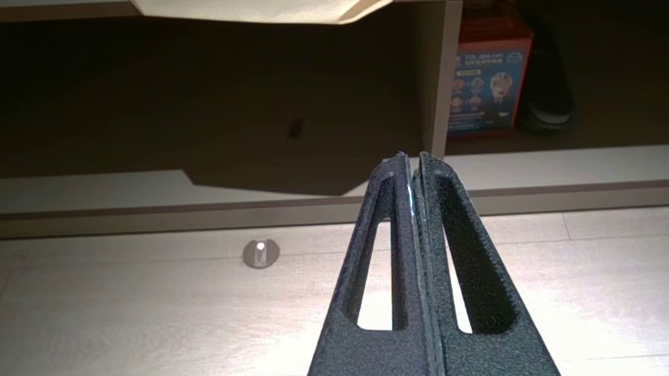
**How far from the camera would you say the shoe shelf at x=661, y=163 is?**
32.8in

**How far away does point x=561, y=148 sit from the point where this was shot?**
34.3in

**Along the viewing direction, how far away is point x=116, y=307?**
33.1in

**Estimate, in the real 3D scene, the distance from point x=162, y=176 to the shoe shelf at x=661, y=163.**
32.0in

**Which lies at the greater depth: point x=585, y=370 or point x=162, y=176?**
point x=162, y=176

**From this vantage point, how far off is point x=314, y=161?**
35.2in

